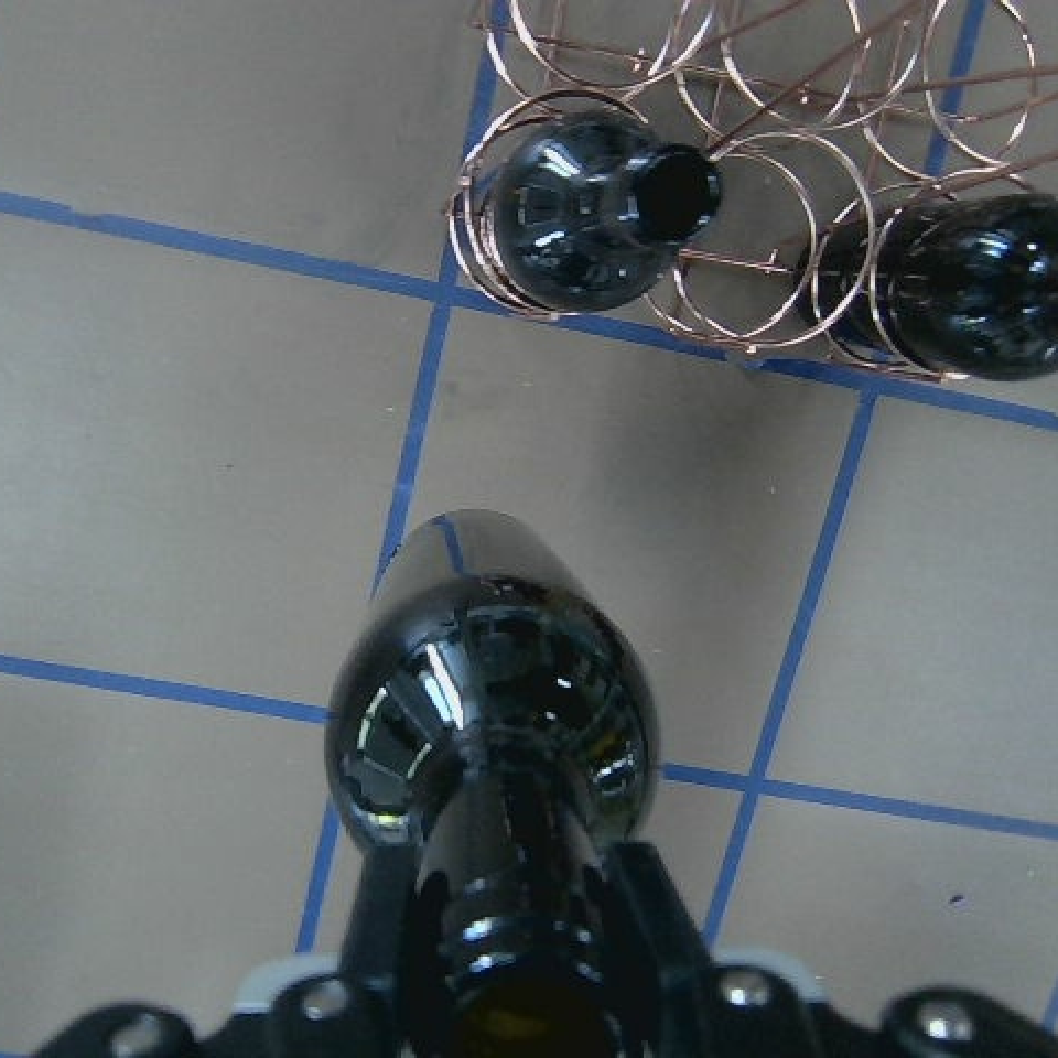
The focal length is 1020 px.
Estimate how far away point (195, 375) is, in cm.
52.6
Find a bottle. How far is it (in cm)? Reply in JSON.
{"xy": [583, 258], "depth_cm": 35.3}
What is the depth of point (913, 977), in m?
0.64
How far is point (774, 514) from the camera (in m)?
0.57
